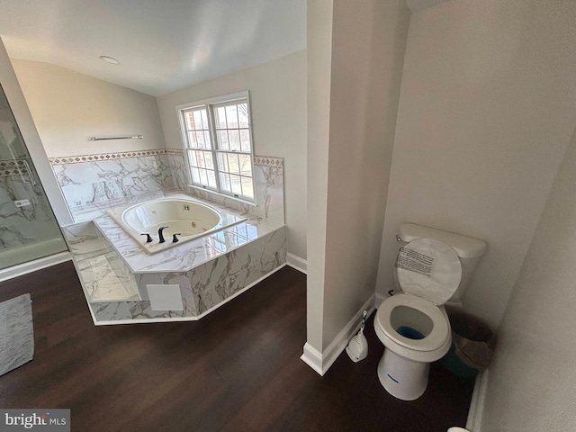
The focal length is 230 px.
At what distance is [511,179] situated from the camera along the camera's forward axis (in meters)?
1.14

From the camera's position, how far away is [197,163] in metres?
3.48

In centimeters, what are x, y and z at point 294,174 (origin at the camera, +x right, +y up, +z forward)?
(7, 41, 221)

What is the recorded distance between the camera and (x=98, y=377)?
1432mm

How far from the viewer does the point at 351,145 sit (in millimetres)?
1083

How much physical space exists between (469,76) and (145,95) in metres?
4.06

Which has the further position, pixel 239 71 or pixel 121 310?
pixel 239 71

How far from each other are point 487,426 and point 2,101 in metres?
4.53

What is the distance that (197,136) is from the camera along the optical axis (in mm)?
3291

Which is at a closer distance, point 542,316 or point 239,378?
point 542,316

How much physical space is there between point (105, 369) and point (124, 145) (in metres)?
3.12

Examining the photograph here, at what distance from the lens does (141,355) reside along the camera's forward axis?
1567 mm

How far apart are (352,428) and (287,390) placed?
0.38m

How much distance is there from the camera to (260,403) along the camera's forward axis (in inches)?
49.9

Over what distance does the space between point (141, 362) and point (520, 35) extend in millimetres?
2730

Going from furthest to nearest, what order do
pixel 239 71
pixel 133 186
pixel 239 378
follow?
pixel 133 186, pixel 239 71, pixel 239 378

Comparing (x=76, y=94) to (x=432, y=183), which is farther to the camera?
(x=76, y=94)

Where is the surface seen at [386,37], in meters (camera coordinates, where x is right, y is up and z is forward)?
(0.48, 0.86, 1.09)

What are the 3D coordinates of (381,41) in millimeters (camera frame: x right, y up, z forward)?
(440, 822, 1065)

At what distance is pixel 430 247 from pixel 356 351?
32.0 inches

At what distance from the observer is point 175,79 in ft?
8.94

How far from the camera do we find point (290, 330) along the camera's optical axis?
1.73 meters

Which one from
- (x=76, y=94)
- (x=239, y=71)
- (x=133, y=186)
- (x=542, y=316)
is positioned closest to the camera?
(x=542, y=316)
